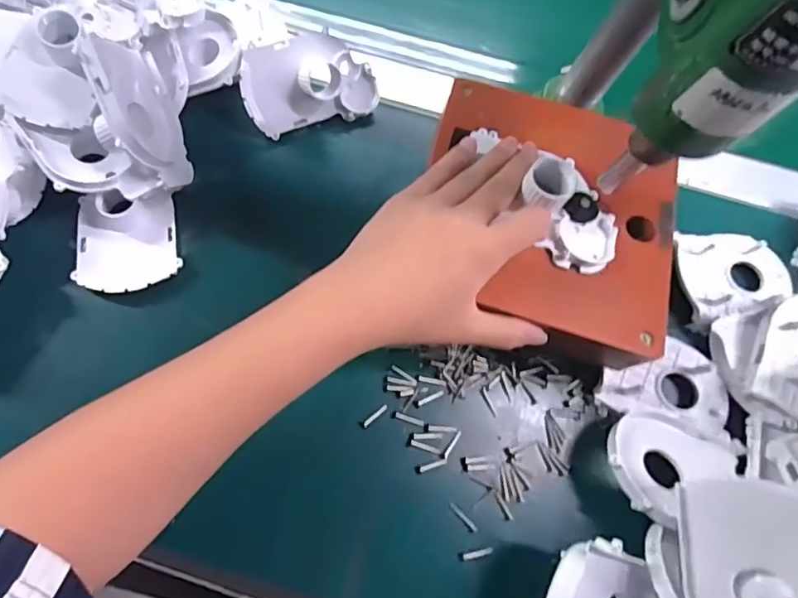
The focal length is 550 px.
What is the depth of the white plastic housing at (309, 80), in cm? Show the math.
Endpoints: (241, 97), (369, 67)
Physical span ≈ 10.1 cm
Span in the image = √((369 − 241)² + (97 − 67)²) = 131 px
Distance from the camera = focal length × physical span / span in the image = 550 × 10.1 / 131 = 42.4 cm
